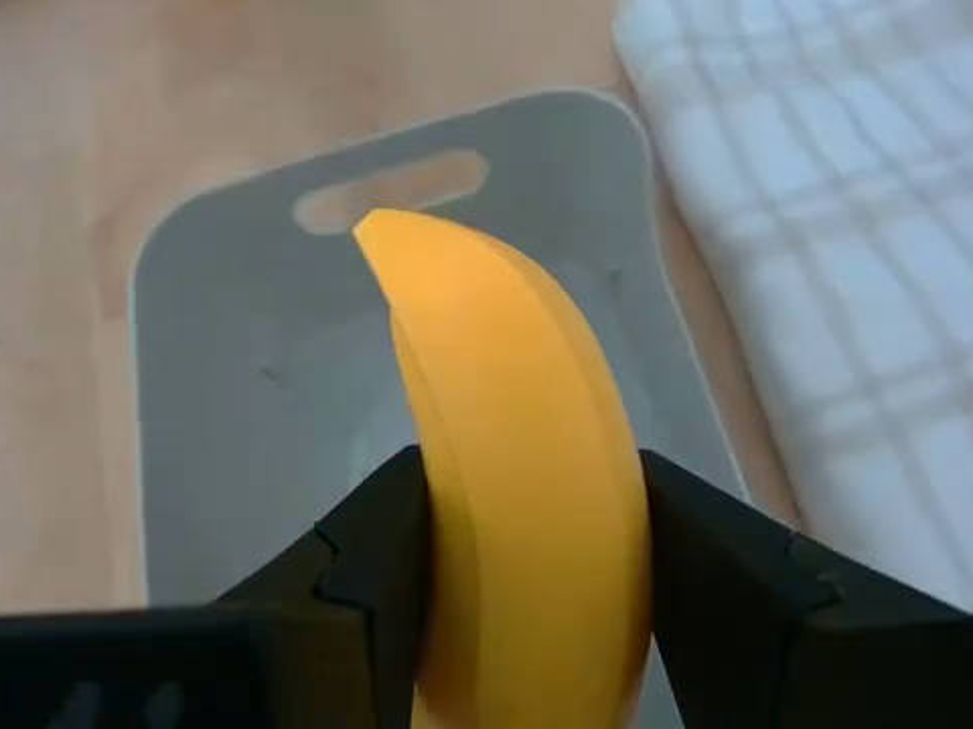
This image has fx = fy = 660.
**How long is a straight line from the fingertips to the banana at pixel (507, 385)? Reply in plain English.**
Close to 27 millimeters.

